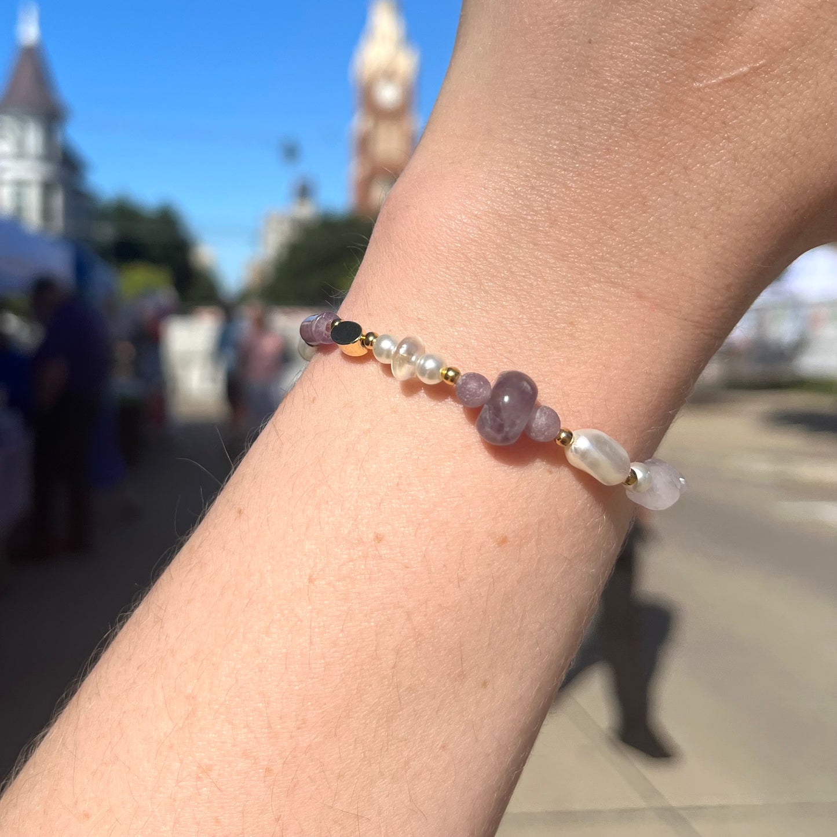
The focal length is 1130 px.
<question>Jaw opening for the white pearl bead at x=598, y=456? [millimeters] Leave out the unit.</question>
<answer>7</answer>
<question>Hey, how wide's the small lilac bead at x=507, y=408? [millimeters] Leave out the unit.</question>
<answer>7</answer>
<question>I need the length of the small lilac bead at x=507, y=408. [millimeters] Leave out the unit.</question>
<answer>12</answer>
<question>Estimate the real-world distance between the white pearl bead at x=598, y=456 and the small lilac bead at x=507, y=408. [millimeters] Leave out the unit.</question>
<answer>17</answer>
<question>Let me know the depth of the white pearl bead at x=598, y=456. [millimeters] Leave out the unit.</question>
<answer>176</answer>
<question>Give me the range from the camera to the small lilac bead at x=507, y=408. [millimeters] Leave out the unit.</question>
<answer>170</answer>
